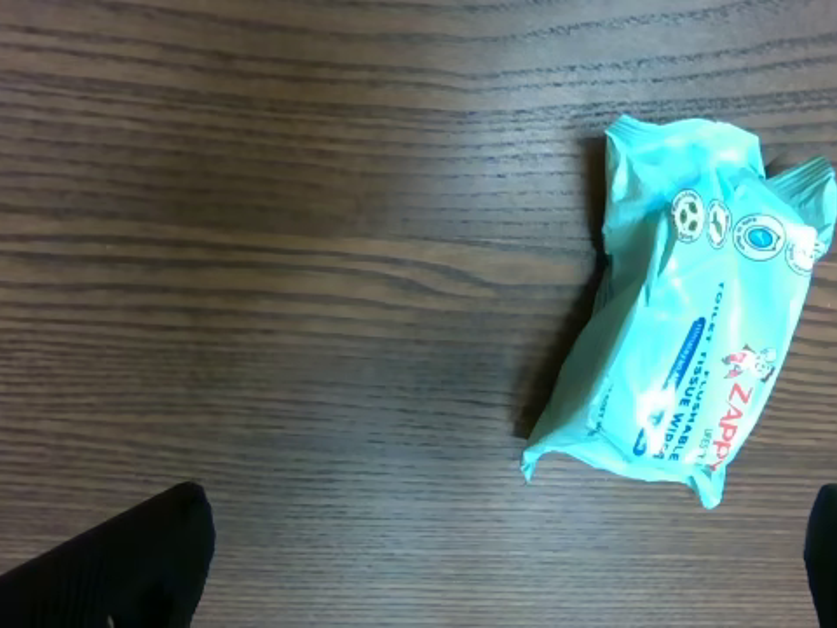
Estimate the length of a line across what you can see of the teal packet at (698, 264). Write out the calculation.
Actual size ≈ 11.3 cm
Endpoints: (643, 478), (734, 128)
Size in pixels = √((734 - 643)² + (478 - 128)²) = 362 px
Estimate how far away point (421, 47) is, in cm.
16.8
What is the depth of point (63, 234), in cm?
17.4
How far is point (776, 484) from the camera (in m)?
0.229
